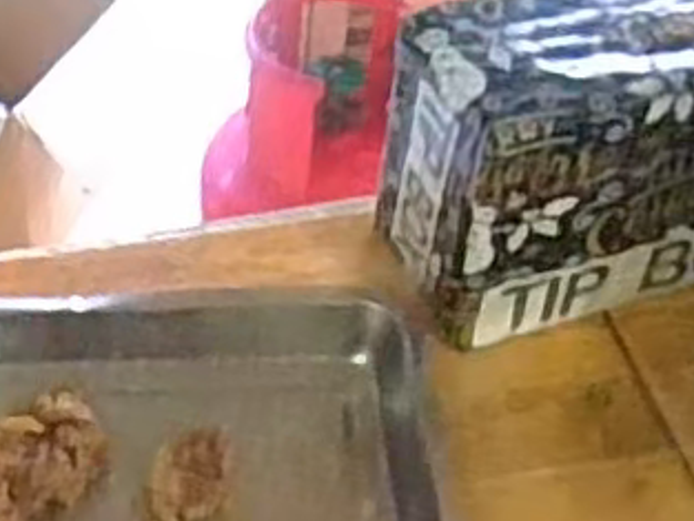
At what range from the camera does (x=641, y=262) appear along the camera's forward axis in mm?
761

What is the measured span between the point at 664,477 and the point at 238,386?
8.94 inches

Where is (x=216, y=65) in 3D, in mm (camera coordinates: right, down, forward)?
(-188, -283, 1867)

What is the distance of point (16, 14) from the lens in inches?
76.20

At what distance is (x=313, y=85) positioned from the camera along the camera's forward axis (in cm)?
136.2

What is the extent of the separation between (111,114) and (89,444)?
4.028 feet

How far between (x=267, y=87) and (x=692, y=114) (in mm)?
759

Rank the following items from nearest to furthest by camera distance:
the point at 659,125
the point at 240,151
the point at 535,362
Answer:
the point at 659,125, the point at 535,362, the point at 240,151

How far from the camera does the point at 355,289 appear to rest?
31.37 inches

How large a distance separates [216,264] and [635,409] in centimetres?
25.1

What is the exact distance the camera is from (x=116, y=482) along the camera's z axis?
0.692 m

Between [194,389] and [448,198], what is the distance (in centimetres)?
17.6

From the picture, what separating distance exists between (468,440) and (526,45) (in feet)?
0.702

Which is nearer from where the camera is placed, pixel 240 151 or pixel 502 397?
pixel 502 397

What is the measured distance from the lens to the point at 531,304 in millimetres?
758

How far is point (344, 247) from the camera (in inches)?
32.00

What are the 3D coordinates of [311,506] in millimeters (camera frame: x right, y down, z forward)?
(-20, 128, 693)

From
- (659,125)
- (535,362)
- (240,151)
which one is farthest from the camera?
(240,151)

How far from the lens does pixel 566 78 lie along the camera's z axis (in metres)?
0.660

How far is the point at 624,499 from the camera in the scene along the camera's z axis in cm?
72.3

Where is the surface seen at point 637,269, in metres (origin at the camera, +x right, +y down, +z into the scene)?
(0.158, 0.003, 0.764)

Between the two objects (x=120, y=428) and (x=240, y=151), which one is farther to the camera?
(x=240, y=151)

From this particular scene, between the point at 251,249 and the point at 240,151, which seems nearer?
the point at 251,249
